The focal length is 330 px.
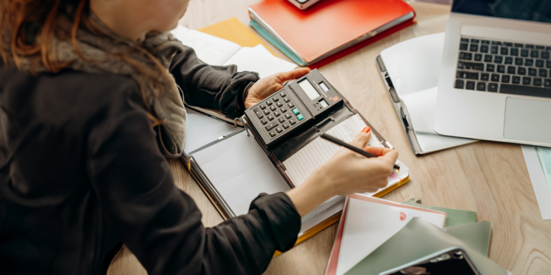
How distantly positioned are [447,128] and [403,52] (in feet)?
0.81

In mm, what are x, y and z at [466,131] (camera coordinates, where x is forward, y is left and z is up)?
(687, -393, 12)

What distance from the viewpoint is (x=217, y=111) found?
29.5 inches

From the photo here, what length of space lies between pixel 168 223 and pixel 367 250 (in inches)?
12.6

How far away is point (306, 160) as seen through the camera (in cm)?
63

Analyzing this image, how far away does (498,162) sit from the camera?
0.67 m

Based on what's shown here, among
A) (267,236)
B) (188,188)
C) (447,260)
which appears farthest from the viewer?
(188,188)

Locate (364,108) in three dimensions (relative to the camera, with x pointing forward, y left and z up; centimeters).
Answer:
(77, -20, 7)

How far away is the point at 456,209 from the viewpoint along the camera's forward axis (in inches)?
24.0

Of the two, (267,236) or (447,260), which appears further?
(267,236)

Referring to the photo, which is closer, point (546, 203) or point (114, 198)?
point (114, 198)

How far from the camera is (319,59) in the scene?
85cm

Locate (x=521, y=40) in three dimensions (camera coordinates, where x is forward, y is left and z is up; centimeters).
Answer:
(71, -52, 21)

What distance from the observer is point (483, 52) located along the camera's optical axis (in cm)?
72

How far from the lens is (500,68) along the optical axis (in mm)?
705

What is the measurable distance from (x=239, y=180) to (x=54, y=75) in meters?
0.34

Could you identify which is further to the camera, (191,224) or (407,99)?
(407,99)

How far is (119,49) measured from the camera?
0.45 m

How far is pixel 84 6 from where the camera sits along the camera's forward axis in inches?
16.6

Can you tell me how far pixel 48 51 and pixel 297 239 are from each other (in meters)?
0.46

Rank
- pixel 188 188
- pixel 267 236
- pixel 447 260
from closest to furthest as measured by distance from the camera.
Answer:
1. pixel 447 260
2. pixel 267 236
3. pixel 188 188

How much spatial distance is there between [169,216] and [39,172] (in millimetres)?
184

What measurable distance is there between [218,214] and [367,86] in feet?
1.51
